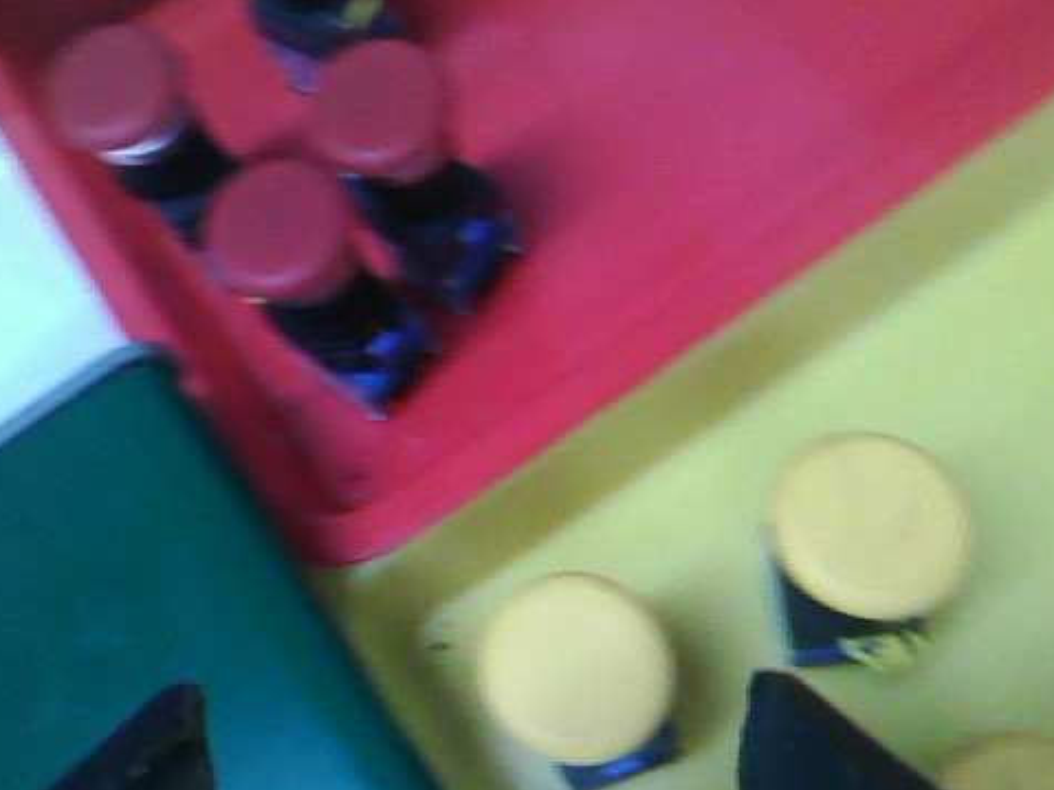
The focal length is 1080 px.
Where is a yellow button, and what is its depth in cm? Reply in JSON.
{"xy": [573, 654], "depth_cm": 21.5}
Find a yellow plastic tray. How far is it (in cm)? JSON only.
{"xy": [997, 326], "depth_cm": 29.8}
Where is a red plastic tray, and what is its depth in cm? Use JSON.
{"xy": [689, 126], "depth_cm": 33.6}
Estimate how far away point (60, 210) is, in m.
0.332
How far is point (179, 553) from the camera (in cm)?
24.7
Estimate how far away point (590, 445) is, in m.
0.287
